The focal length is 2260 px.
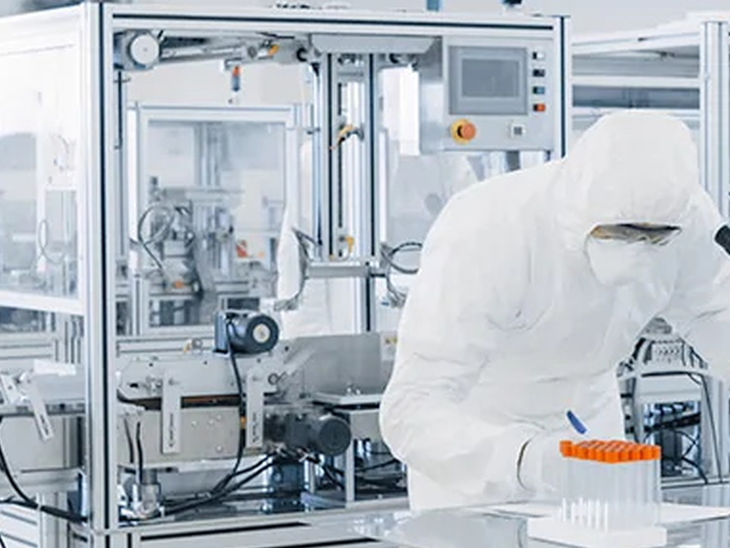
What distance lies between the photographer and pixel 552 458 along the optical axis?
2838 millimetres

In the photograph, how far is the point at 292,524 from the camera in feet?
13.9

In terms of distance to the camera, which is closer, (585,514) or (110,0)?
(585,514)

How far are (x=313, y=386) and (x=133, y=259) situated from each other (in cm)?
110

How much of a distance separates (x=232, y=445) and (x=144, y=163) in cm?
428

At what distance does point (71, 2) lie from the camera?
482 cm

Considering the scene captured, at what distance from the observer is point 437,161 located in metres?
5.03

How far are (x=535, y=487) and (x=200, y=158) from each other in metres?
5.28

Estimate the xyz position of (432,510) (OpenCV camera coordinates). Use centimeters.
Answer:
(8, 29, 279)

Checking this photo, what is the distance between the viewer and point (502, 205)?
3.39 metres

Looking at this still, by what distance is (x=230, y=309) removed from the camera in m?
7.09

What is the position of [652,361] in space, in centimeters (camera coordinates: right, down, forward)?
(60, 18, 468)

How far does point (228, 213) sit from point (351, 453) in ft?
11.5

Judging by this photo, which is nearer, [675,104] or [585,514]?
[585,514]

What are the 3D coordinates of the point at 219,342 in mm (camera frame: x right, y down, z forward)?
(-269, 126, 4221)

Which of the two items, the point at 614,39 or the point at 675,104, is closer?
the point at 614,39

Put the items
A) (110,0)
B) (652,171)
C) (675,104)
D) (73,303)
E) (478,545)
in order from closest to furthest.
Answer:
(478,545), (652,171), (73,303), (110,0), (675,104)

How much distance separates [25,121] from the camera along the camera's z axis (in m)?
4.38

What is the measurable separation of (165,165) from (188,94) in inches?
53.2

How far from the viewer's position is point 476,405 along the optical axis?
11.2 feet

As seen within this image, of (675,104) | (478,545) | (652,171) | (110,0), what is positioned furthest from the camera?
(675,104)

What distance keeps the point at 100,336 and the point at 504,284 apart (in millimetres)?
982

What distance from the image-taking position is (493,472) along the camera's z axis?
2975 millimetres
